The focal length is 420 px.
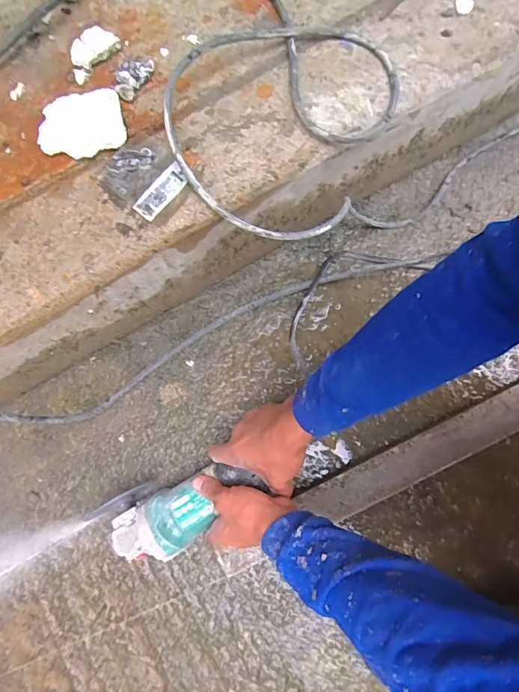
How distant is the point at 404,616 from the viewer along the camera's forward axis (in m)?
0.297

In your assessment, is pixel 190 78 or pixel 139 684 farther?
pixel 139 684

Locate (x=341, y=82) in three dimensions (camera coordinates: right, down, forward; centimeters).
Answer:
(8.8, -28.3, 45.6)

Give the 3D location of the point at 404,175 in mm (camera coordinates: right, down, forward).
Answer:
(213, -250, 621)

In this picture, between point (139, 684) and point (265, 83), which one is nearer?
point (265, 83)

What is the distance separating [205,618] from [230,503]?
211 millimetres

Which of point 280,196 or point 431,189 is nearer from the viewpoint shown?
point 280,196

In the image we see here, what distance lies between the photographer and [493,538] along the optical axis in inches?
21.50

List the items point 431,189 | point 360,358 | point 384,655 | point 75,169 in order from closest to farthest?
point 384,655
point 360,358
point 75,169
point 431,189

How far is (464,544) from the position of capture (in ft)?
1.790

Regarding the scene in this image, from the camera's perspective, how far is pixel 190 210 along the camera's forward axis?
0.439 m

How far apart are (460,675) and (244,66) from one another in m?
0.560

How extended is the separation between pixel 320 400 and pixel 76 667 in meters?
0.476

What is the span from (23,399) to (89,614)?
0.970ft

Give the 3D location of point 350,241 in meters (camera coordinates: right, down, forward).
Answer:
(0.133, -0.154, 0.620)

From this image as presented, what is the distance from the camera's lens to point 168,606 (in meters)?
0.542

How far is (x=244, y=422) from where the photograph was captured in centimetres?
49.0

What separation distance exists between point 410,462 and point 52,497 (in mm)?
474

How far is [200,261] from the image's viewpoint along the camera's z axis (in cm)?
52.0

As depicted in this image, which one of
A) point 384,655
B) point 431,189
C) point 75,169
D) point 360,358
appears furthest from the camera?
point 431,189

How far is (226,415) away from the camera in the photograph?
22.96 inches

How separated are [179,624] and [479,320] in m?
0.512

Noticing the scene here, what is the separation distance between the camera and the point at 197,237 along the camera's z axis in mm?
463
